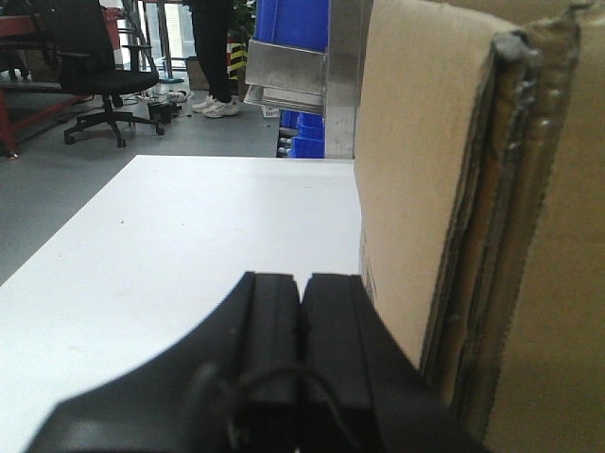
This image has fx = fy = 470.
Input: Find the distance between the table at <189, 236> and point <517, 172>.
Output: About 494 mm.
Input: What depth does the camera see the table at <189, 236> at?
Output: About 554 mm.
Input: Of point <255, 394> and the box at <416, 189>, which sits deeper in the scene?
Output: The box at <416, 189>.
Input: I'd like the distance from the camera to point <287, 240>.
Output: About 551 mm.
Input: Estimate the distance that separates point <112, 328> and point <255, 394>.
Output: About 372 mm.
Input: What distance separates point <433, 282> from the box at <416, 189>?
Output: About 37 mm.
